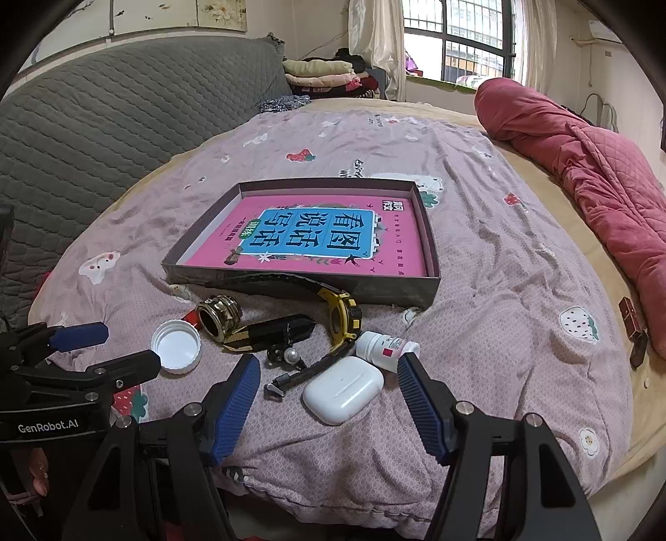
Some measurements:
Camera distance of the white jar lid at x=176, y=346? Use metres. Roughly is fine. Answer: 0.20 metres
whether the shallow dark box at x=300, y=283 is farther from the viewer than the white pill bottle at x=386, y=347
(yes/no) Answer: yes
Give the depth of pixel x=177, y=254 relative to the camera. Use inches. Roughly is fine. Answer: 11 inches
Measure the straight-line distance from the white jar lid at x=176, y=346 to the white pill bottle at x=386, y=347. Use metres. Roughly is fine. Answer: 0.19 metres
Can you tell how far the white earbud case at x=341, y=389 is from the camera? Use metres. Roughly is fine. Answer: 0.17 metres
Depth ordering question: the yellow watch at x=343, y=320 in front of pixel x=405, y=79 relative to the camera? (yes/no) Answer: yes
